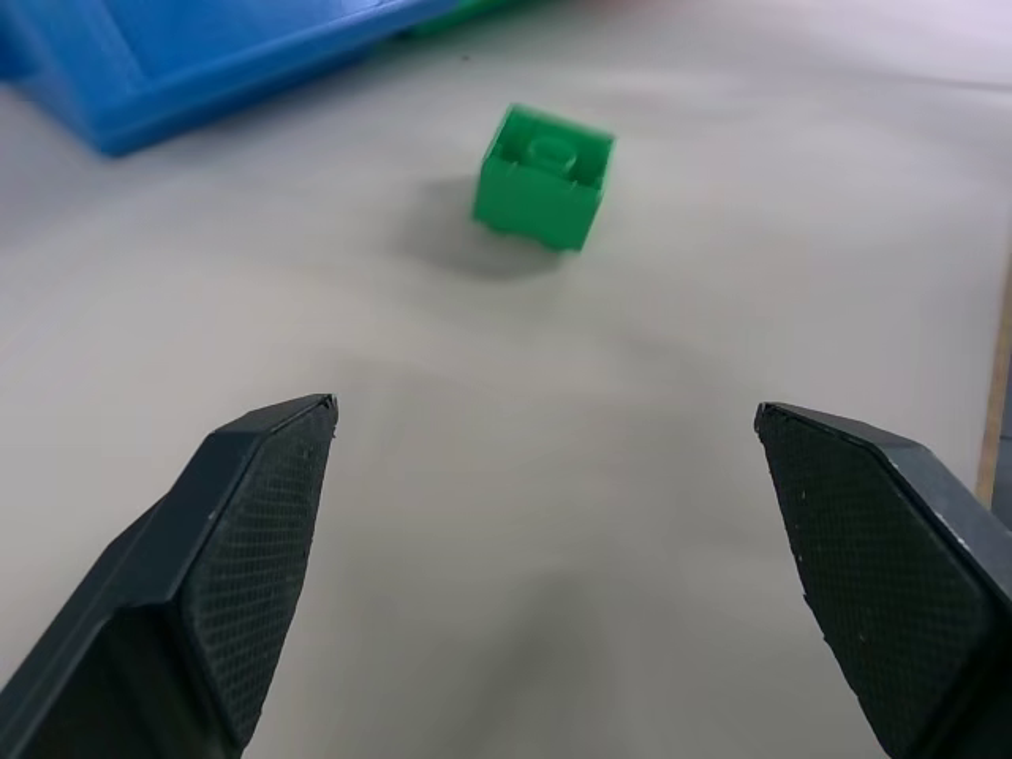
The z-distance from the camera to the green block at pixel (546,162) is 16 cm.
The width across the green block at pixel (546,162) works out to 3 cm.
